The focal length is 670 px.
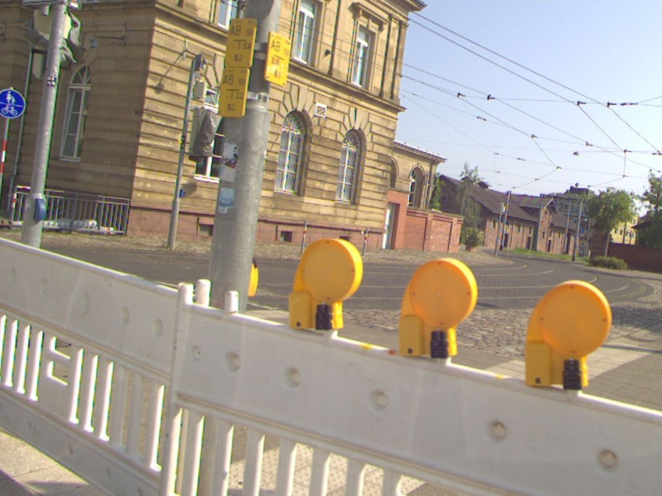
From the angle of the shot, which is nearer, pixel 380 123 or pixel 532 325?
pixel 532 325

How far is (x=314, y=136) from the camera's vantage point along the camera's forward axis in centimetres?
2407

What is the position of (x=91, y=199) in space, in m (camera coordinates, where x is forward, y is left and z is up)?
(19.57, 6.35, 1.30)

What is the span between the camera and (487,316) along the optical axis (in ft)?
37.3

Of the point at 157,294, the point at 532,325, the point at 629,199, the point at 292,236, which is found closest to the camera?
the point at 157,294

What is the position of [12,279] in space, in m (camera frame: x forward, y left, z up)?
(3.83, 1.62, -0.15)

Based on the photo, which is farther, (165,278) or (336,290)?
(336,290)

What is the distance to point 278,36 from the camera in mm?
2836

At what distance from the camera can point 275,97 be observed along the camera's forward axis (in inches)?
115

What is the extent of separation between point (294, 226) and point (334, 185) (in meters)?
2.51

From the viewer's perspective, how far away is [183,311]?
8.41m

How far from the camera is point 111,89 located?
63.6 ft

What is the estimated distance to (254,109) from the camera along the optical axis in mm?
2864

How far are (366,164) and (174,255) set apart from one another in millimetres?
12507

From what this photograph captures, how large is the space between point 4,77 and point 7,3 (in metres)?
2.04

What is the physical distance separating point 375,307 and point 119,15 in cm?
1275

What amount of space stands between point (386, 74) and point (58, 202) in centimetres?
1310

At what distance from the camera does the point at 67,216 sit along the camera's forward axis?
2009cm

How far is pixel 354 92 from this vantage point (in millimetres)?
25395

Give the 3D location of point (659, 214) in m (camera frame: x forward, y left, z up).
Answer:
(55.09, -28.85, 2.83)

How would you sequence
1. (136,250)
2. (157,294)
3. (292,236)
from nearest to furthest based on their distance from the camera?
1. (157,294)
2. (136,250)
3. (292,236)

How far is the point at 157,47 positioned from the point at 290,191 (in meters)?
6.90

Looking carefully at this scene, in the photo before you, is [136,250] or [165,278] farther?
[136,250]
